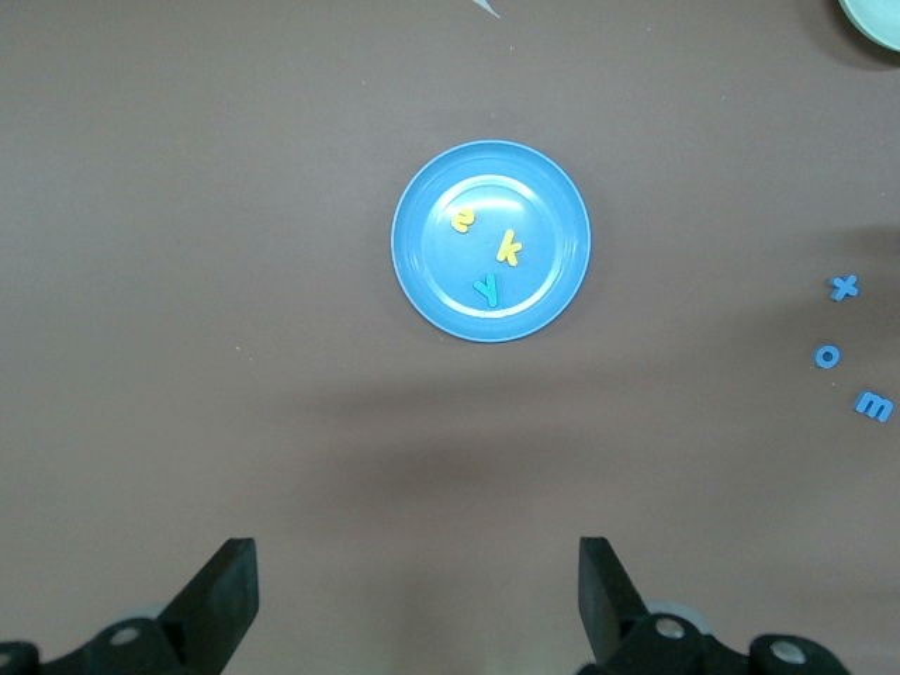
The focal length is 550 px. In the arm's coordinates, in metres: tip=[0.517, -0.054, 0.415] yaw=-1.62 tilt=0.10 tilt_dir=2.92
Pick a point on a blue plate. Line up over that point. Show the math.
Blue plate: pixel (491, 241)
Going straight down, the gripper lands at: (450, 330)
Error right in the picture ≈ 0.044 m
Error up in the picture ≈ 0.088 m
Picture right, in the arm's axes = (cos(yaw), sin(yaw)) = (cos(-1.62), sin(-1.62)) = (-0.049, -0.999)
Picture up, in the arm's axes = (-sin(yaw), cos(yaw)) = (0.999, -0.049)
Move = error right × picture right + error up × picture up = 0.044 × (-0.049, -0.999) + 0.088 × (0.999, -0.049) = (0.086, -0.048) m
Goal = tip + move = (0.517, -0.054) + (0.086, -0.048) = (0.603, -0.102) m
Distance to move = √(0.086² + (-0.048)²) = 0.098 m
Lined up to begin with (within 0.02 m)? 0.098 ≥ 0.02, so no
